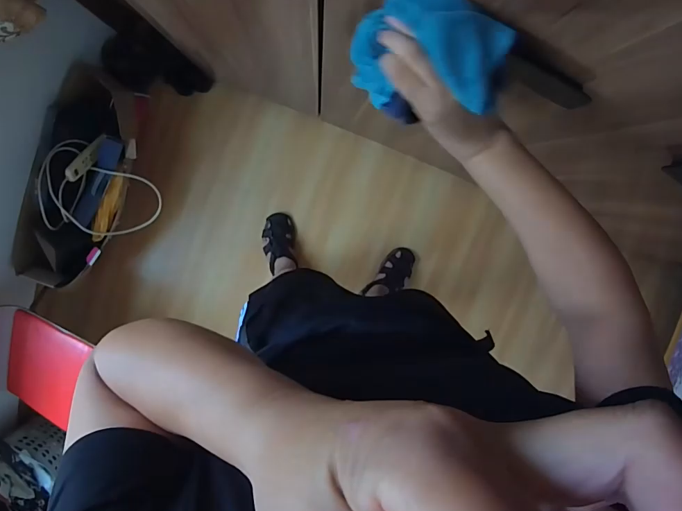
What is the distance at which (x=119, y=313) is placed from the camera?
59.38 inches

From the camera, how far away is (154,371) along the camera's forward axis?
22.6 cm

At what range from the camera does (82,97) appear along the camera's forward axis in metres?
1.088

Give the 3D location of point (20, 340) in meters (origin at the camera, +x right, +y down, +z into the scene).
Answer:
(-1.019, 0.317, 1.090)

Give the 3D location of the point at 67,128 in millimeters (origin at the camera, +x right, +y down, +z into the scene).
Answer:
(-841, -375, 1082)

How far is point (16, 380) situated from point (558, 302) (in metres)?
1.528

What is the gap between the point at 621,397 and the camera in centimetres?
28.0

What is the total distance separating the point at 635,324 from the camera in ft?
1.077

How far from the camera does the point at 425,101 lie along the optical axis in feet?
1.205

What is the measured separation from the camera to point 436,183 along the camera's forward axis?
1.519m

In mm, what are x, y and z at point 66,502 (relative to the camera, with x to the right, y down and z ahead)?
(-154, 156, 186)

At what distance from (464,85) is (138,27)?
4.431 ft

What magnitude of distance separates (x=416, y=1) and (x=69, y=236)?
126.8cm

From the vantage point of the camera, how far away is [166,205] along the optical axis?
1.456 m

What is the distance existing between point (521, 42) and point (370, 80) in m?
0.161

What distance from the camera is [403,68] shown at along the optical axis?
35.7 cm
